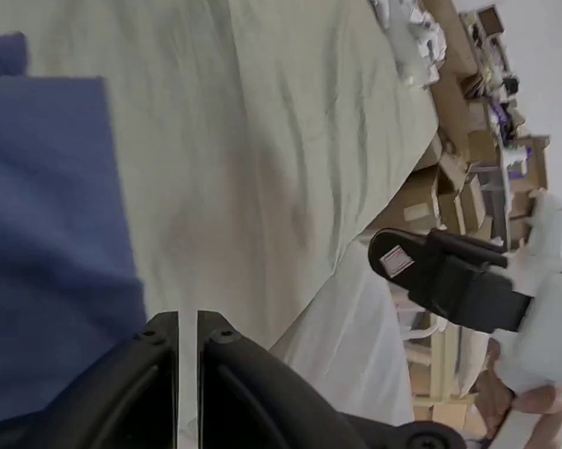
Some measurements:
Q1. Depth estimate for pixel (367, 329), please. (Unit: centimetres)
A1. 31.1

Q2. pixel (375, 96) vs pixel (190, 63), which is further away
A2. pixel (375, 96)

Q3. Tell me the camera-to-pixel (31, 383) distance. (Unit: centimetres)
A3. 10.3

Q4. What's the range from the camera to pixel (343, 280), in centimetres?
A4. 32.6

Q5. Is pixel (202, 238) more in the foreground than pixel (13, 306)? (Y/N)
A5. N

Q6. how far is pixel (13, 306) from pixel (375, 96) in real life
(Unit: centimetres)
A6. 51.0

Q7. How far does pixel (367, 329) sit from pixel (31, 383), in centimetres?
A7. 27.9

